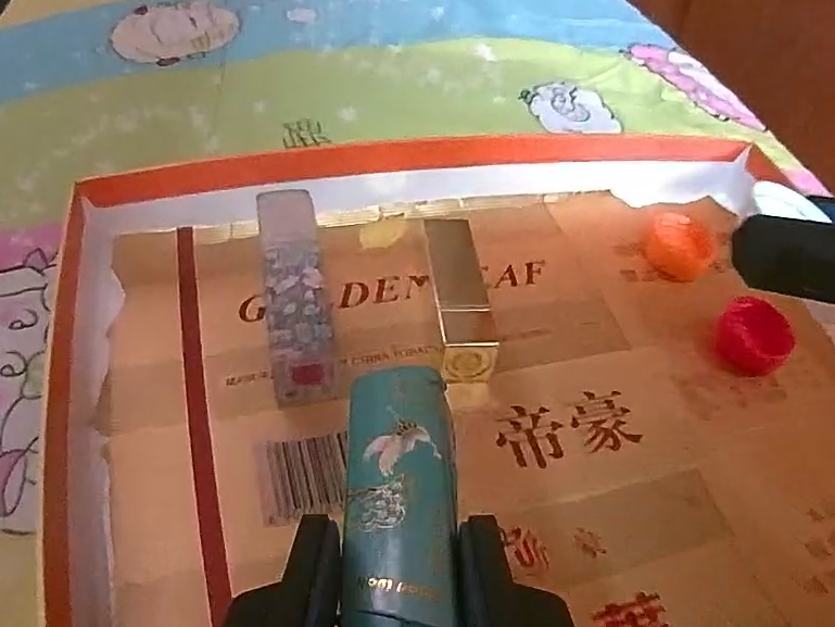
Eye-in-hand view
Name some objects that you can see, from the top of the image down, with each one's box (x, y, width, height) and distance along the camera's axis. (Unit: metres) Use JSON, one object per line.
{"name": "floral lipstick tube", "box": [257, 189, 80, 217], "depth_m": 0.195}
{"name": "red bottle cap", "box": [714, 296, 82, 80], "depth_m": 0.227}

